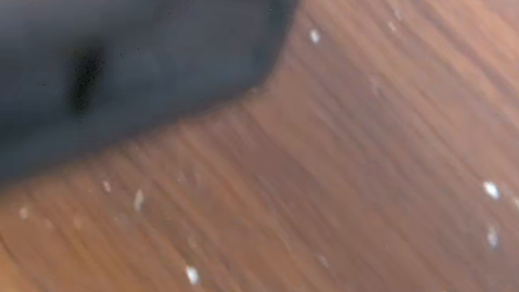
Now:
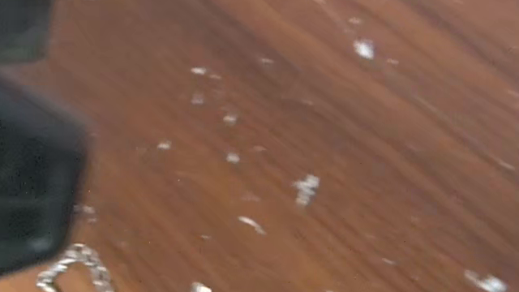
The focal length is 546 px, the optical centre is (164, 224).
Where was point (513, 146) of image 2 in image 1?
out of view
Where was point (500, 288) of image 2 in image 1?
out of view
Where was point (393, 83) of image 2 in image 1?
out of view
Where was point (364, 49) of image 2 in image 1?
out of view
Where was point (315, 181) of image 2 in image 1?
out of view
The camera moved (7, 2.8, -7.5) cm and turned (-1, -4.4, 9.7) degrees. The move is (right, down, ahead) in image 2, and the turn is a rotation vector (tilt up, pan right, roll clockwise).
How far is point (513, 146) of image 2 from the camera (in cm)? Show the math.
Same point in image 1: out of view, so can't triangulate
Depth ≈ 17.2 cm
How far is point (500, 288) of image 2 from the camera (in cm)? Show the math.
Same point in image 1: out of view, so can't triangulate
Depth ≈ 16.0 cm
